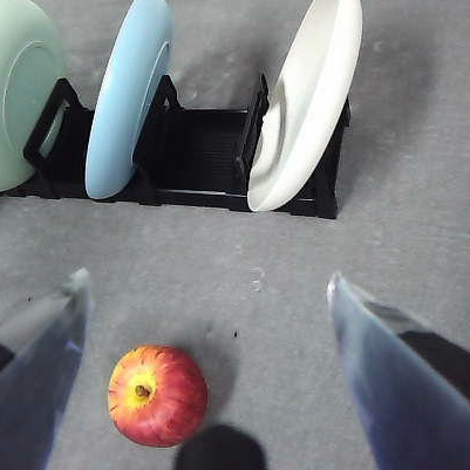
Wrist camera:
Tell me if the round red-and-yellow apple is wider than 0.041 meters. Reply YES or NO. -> YES.
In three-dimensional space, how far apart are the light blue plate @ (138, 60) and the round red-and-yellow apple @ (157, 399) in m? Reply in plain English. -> Somewhere around 0.248 meters.
